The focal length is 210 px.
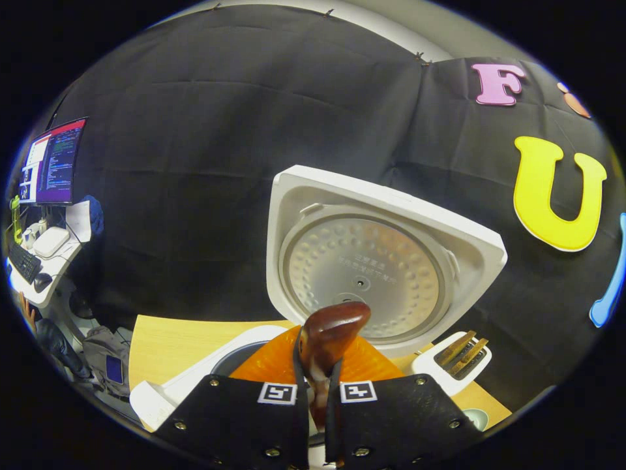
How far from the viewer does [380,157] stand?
2.519 feet

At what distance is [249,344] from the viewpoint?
0.21m

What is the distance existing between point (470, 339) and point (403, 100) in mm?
850

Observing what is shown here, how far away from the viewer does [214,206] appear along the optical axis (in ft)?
2.49

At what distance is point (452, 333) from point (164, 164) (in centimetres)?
114.4

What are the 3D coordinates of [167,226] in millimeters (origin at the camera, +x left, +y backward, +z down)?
(590, -701, -43)

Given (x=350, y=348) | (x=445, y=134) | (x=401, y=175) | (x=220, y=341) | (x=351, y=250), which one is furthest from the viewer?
(x=401, y=175)

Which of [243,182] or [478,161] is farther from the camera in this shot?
[243,182]

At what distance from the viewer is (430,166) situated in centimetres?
54.6

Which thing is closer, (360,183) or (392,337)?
(360,183)

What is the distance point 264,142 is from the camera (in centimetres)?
72.0

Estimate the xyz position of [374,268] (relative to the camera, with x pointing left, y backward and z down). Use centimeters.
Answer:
(-5.6, -18.2, 3.4)

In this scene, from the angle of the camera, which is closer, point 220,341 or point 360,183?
point 360,183

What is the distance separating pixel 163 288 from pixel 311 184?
3.206 feet

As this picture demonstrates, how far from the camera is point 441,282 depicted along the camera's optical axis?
0.16m

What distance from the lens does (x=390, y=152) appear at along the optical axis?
29.24 inches

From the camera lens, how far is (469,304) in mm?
140

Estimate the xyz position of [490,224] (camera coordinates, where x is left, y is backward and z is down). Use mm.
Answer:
(-446, -388, -32)

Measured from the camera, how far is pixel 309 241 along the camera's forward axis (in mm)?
204

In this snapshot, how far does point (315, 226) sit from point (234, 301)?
928 mm

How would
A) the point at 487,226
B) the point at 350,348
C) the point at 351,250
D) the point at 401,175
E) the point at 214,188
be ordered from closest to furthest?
the point at 350,348, the point at 351,250, the point at 487,226, the point at 401,175, the point at 214,188

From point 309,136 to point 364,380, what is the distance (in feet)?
2.85

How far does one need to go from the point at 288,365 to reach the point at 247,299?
978 mm
